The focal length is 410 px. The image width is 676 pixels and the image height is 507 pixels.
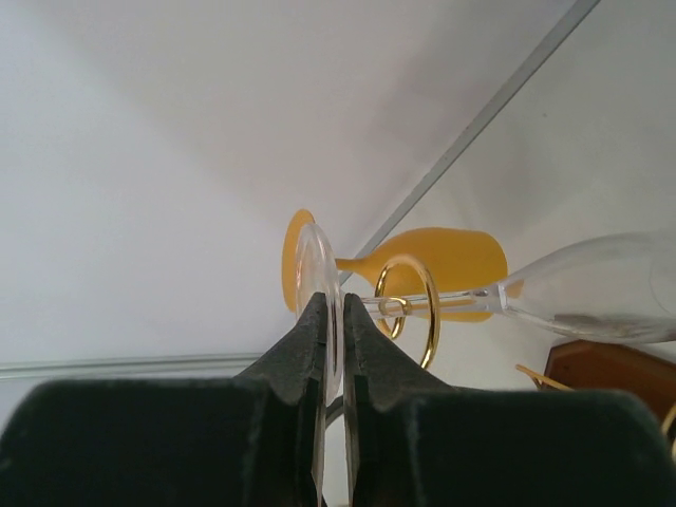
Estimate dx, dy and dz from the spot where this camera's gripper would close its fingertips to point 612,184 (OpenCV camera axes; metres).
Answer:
(0.241, -0.078, 0.212)

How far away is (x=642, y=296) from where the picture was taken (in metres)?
0.32

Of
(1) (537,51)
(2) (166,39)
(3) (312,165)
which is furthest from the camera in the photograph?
(3) (312,165)

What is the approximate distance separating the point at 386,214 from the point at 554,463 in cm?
65.0

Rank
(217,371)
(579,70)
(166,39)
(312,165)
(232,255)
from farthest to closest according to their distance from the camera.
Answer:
(217,371) > (232,255) > (312,165) > (579,70) > (166,39)

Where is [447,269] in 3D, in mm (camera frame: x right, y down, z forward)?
(83, 13, 324)

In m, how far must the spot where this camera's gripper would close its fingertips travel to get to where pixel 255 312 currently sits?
0.76

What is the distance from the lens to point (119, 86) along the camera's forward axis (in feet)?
1.30

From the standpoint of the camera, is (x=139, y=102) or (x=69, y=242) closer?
(x=139, y=102)

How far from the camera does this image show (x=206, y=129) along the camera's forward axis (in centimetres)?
45.9

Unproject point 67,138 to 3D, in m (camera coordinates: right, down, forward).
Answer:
(-0.289, -0.121, 0.431)

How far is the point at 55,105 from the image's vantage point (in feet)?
1.31

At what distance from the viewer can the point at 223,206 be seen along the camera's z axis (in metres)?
0.57

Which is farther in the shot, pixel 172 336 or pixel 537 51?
pixel 172 336

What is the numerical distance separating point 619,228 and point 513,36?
0.23 metres

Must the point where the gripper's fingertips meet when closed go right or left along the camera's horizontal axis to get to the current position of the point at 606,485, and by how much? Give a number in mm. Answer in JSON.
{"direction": "right", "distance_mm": 21}

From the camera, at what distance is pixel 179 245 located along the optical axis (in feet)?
2.06

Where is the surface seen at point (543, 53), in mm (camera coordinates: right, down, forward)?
(219, -216, 442)

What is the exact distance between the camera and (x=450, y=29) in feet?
1.37

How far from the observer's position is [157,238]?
60.2cm

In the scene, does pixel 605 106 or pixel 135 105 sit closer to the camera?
pixel 605 106

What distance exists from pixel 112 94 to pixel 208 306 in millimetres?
494

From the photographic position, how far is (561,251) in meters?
0.38

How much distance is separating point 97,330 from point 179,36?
2.119ft

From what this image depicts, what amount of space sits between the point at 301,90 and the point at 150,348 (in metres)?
0.74

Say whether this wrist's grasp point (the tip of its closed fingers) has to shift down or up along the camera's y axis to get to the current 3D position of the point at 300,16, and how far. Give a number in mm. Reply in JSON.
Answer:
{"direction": "up", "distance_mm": 235}

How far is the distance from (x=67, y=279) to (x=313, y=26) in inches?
21.22
